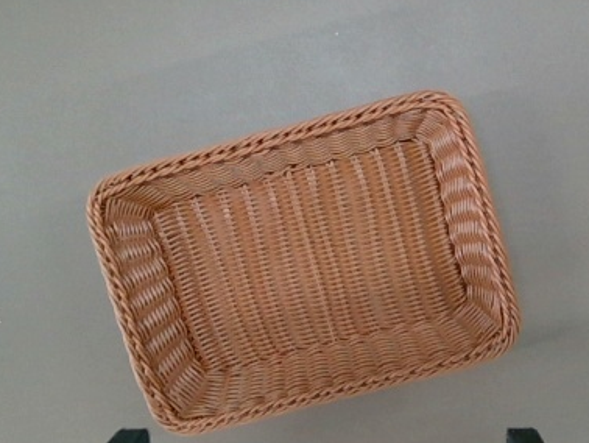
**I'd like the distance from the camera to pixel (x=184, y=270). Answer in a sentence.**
Pixel (x=184, y=270) sits 598 mm from the camera.

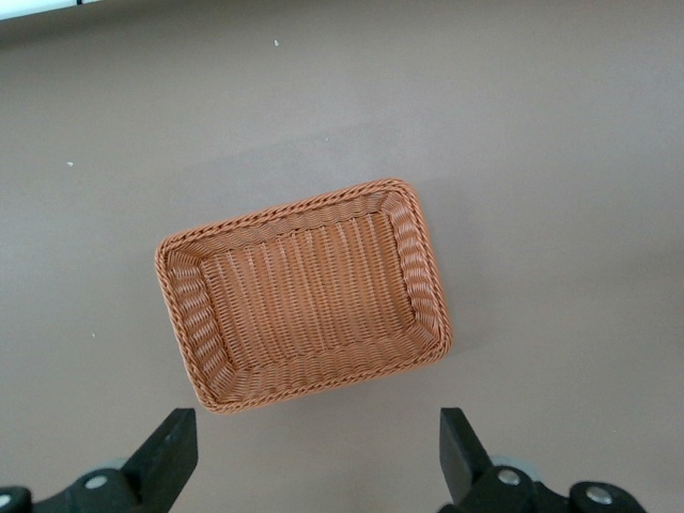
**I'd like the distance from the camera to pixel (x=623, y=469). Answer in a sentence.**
Pixel (x=623, y=469) sits 610 mm from the camera.

